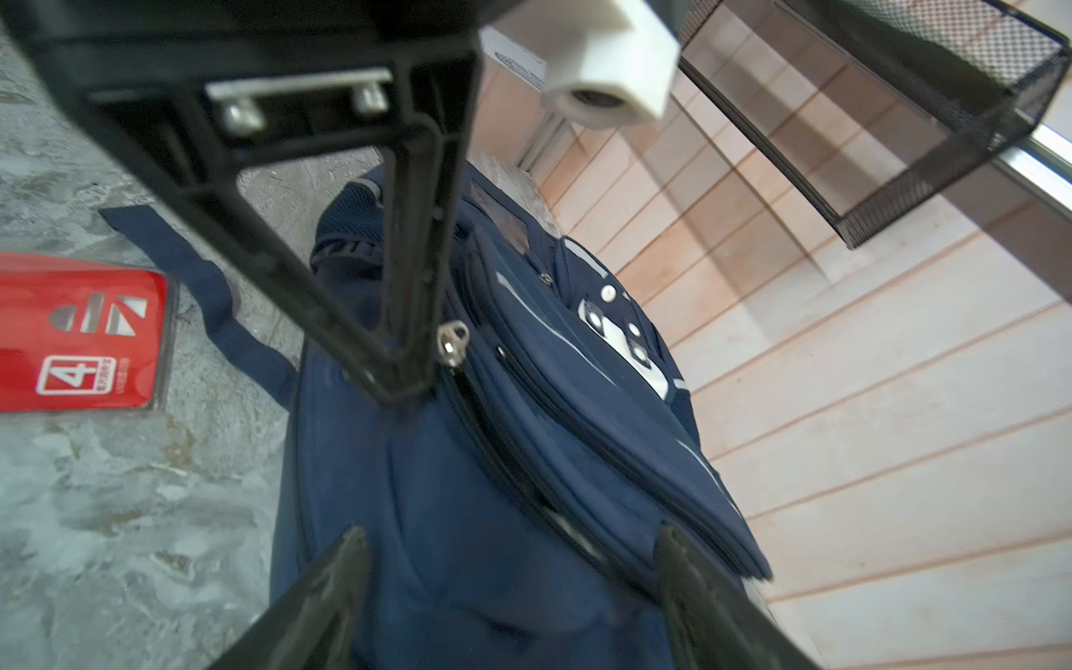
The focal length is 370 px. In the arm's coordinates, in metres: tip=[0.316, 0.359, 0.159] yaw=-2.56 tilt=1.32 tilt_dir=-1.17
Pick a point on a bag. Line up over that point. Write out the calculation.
Bag: at (586, 412)
Going straight down, the gripper lands at: (328, 638)
Error right in the picture: about 0.024 m
Error up in the picture: about 0.038 m
Picture right, in the arm's axes = (cos(yaw), sin(yaw)) = (cos(-2.56), sin(-2.56)) = (-0.836, -0.549)
Picture up, in the arm's axes = (-sin(yaw), cos(yaw)) = (0.549, -0.836)
Move = error right * picture right + error up * picture up = 0.024 * (-0.836, -0.549) + 0.038 * (0.549, -0.836) = (0.001, -0.045) m
Target = tip + move = (0.316, 0.359) + (0.001, -0.045) = (0.317, 0.314) m
Length of the move = sqrt(0.001^2 + (-0.045)^2) = 0.045 m
Lined up before the move (within 0.02 m)? 0.045 >= 0.02, so no
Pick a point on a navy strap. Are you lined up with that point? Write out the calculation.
Navy strap: at (135, 221)
Going straight down, the gripper lands at: (328, 638)
Error right in the picture: about -0.178 m
Error up in the picture: about 0.178 m
Picture right, in the arm's axes = (cos(yaw), sin(yaw)) = (cos(-2.56), sin(-2.56)) = (-0.836, -0.549)
Picture up, in the arm's axes = (-sin(yaw), cos(yaw)) = (0.549, -0.836)
Move = error right * picture right + error up * picture up = -0.178 * (-0.836, -0.549) + 0.178 * (0.549, -0.836) = (0.247, -0.051) m
Target = tip + move = (0.316, 0.359) + (0.247, -0.051) = (0.563, 0.308) m
Length of the move = sqrt(0.247^2 + (-0.051)^2) = 0.252 m
Lined up (within 0.02 m)? 0.252 >= 0.02, so no
